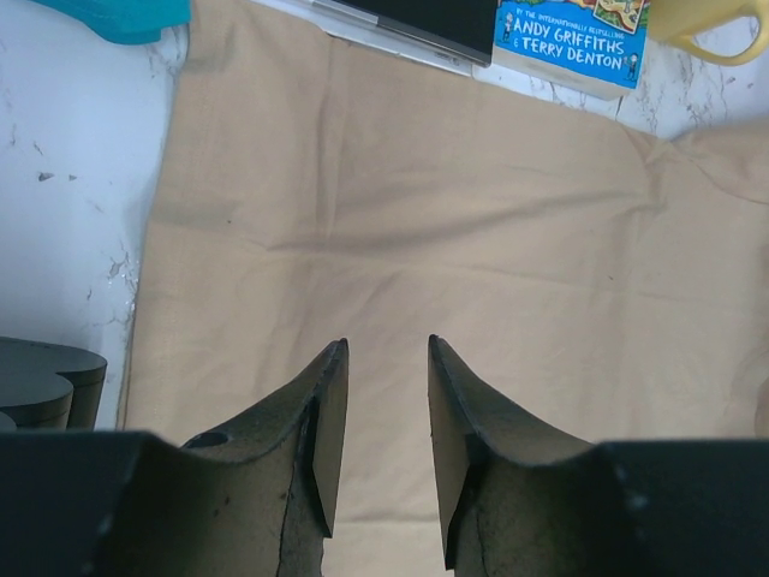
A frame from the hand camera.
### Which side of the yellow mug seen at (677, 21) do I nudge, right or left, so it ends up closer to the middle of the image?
right

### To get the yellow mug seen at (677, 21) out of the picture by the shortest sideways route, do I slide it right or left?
right

